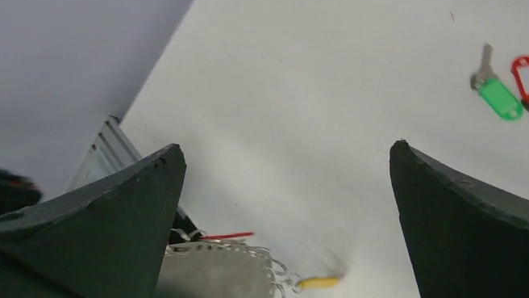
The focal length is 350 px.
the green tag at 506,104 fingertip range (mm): 282
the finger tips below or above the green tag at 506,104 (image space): below
